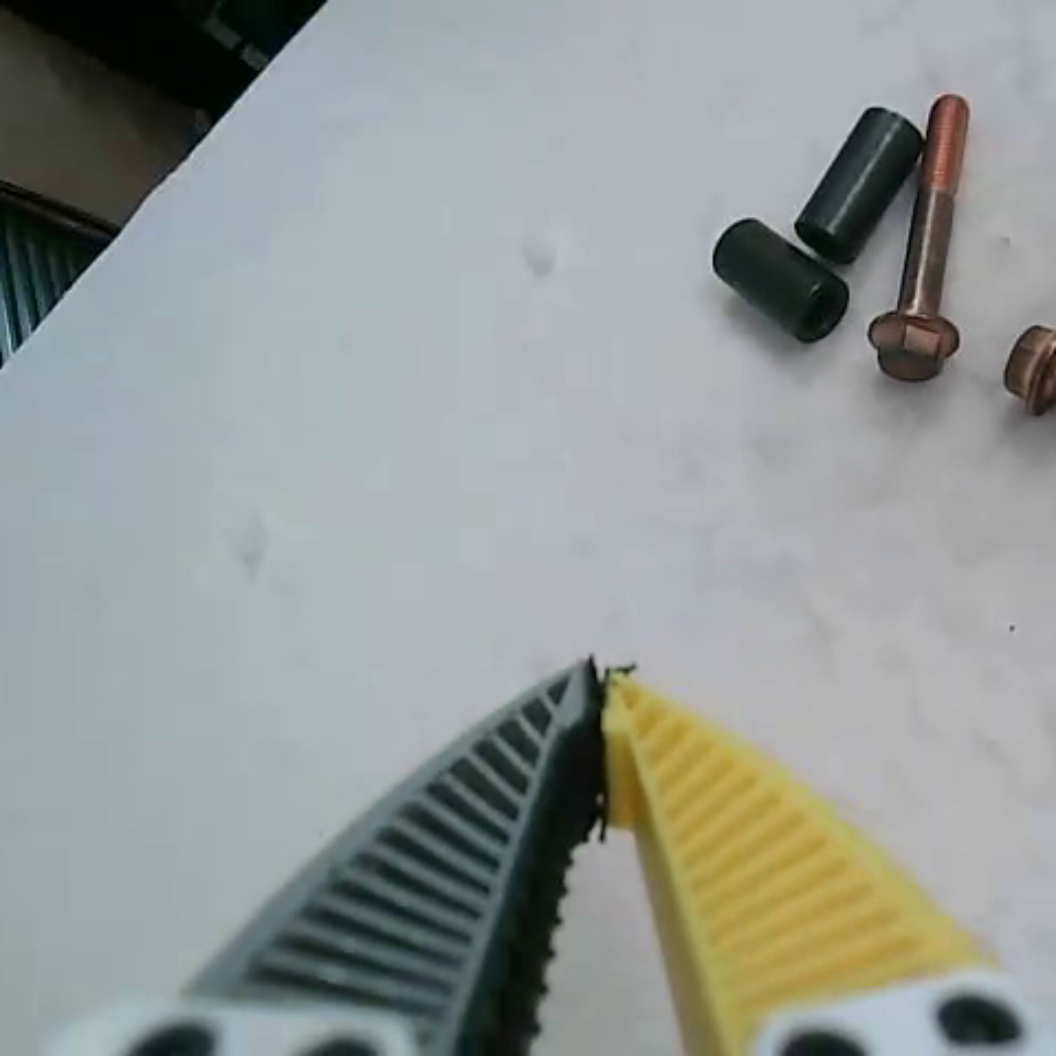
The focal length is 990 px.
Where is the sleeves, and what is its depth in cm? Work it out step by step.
Location: (823, 221)
Edges: (831, 167), (890, 204)
Size in the image = √((890 - 831)² + (204 - 167)²) = 70 px
Actual size ≈ 1.8 cm
Distance from the camera = focal length × actual size / size in the image = 990 × 1.8 / 70 = 25.5 cm
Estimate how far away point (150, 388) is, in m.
0.462
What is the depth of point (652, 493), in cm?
27.6
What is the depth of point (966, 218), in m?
0.253
